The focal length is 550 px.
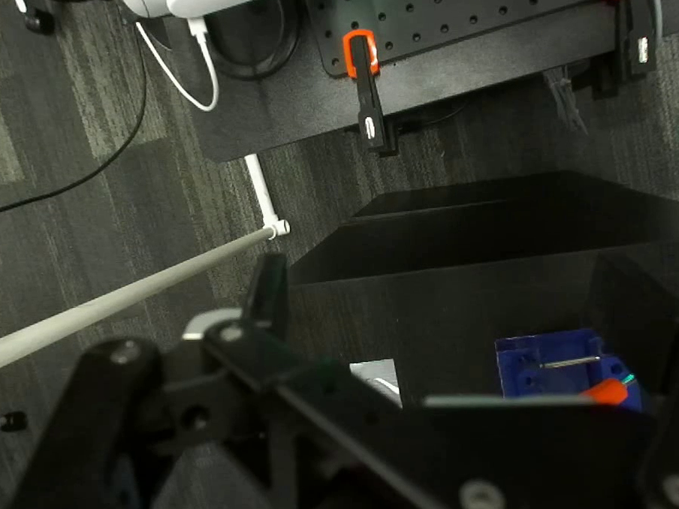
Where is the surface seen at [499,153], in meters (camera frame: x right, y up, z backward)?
(0.440, 0.279, -1.507)

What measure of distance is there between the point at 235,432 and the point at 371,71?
1.685ft

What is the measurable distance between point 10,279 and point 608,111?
1967 millimetres

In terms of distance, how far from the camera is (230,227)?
1.713m

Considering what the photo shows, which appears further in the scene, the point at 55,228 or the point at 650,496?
the point at 55,228

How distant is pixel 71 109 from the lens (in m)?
1.757

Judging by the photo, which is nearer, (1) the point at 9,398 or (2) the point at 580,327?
(2) the point at 580,327

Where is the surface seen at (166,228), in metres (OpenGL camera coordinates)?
(-0.549, 0.082, -1.763)

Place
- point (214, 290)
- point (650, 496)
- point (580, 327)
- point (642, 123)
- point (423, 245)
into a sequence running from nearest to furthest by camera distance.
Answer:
point (650, 496) → point (580, 327) → point (423, 245) → point (642, 123) → point (214, 290)

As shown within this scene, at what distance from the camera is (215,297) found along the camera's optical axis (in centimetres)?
174.7

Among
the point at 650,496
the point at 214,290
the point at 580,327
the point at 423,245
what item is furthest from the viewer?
the point at 214,290

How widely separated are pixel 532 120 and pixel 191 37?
1107mm

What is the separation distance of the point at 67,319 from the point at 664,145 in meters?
1.421

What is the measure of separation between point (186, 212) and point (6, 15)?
2.759 feet

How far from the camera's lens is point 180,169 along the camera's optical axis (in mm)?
1716

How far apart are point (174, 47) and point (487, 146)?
1071mm

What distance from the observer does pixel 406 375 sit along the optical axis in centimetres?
62.8

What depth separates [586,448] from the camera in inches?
3.29

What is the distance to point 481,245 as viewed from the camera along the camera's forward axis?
2.211 feet

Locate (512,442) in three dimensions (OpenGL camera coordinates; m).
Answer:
(0.027, -0.029, -0.085)

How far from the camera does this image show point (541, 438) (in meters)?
0.086

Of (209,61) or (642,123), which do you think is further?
(642,123)

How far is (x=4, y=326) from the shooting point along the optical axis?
1.984 meters
